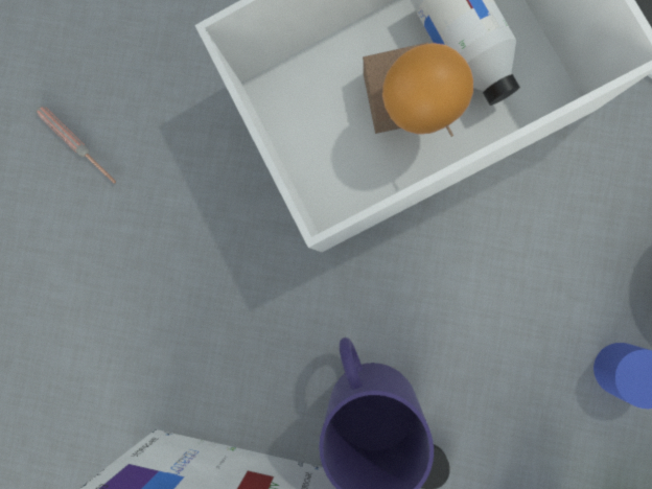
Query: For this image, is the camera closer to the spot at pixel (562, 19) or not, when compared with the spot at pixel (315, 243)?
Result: no
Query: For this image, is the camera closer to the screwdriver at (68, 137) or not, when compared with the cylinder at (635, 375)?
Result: no
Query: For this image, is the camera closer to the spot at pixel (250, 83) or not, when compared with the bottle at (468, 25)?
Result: no
